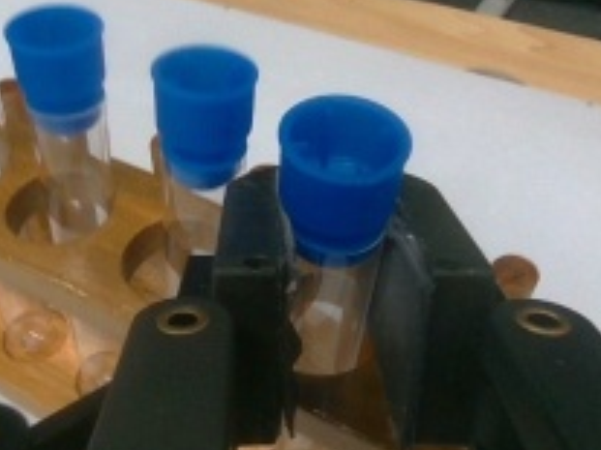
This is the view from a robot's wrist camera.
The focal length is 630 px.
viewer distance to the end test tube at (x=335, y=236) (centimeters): 7
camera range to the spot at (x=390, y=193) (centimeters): 7
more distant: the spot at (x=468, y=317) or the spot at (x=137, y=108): spot at (x=137, y=108)
